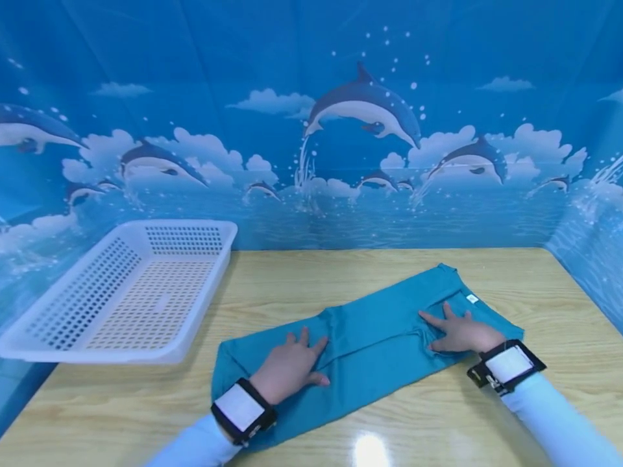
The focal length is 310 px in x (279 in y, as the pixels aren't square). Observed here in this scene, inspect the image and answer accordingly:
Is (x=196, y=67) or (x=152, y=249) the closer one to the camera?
(x=196, y=67)

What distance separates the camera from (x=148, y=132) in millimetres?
565

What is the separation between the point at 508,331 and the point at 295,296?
41.2cm

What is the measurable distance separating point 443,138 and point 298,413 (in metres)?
0.536

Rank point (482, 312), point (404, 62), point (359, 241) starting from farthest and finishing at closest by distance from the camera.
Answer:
point (359, 241) > point (482, 312) > point (404, 62)

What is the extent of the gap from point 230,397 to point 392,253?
0.483 m

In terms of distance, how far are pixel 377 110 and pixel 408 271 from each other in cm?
38.3

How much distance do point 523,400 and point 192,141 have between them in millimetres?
658

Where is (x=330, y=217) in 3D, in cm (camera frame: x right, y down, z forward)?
(4.3, -3.8, 67.2)

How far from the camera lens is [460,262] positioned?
0.692 metres

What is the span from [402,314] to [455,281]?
0.521 feet

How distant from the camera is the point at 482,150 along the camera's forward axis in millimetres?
525

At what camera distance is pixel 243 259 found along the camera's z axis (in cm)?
75.6

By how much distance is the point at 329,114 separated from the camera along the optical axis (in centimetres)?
49.3

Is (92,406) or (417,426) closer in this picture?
(417,426)

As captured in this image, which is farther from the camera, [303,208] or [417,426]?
[303,208]

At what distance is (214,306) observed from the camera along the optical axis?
64.8 centimetres

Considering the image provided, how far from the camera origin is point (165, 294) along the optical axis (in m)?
0.676

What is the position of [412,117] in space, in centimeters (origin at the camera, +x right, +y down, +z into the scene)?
(16.4, -20.7, 48.1)

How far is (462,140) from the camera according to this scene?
511 millimetres

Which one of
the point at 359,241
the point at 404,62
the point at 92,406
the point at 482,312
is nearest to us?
the point at 404,62

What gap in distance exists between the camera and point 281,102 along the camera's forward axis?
485mm

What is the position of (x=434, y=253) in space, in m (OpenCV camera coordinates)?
(0.303, 0.055, 0.725)
